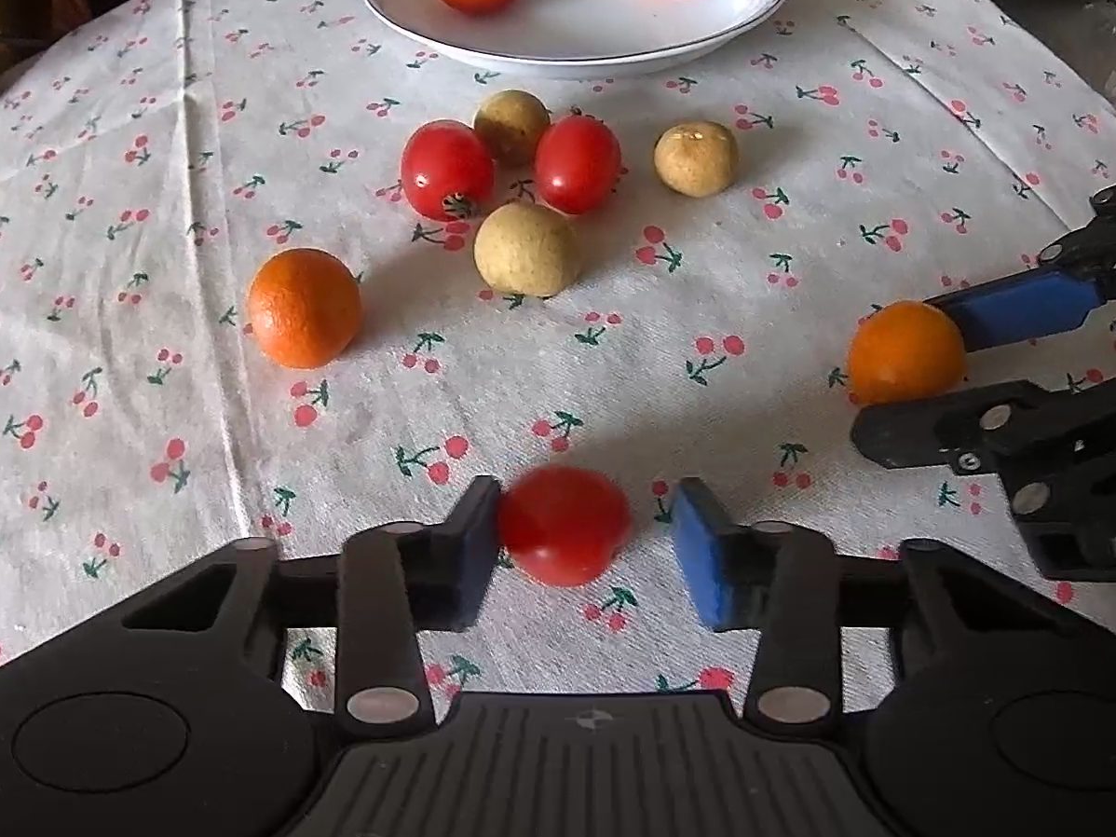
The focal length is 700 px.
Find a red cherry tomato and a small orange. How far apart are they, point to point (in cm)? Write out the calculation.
Red cherry tomato: pixel (565, 518), depth ≈ 13.8 cm
Small orange: pixel (302, 295), depth ≈ 16.9 cm
Difference across the image ≈ 8.4 cm
Depth difference = 16.9 − 13.8 = 3.1 cm
Straight-line distance = √(difference across the image² + depth difference²) = √(8.4² + 3.1²) = 9.0 cm
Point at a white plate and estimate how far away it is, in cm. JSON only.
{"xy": [586, 18], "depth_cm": 27.1}
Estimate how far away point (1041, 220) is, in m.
0.221
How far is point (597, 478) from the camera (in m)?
0.146
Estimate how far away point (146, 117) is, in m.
0.249
